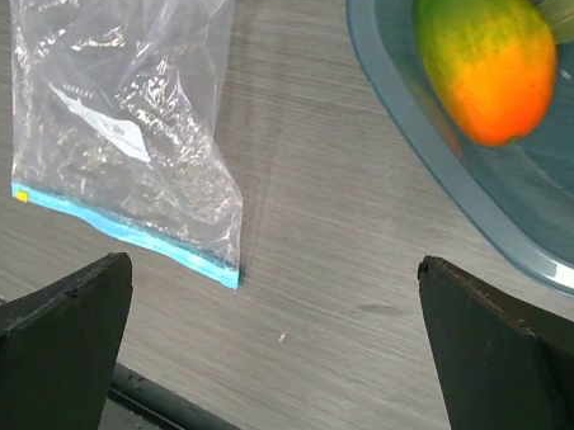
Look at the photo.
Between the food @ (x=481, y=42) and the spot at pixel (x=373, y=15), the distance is 5.8 centimeters.
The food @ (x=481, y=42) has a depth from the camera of 25.7 centimeters.
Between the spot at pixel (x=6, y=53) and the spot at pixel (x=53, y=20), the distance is 11.5 centimeters.
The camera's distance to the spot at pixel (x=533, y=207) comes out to 31.6 centimeters.
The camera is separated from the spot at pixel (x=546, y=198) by 31.2 centimeters.
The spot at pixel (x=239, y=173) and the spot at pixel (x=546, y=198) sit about 22.0 centimeters from each other.
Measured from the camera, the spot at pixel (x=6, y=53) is 48.4 centimeters away.
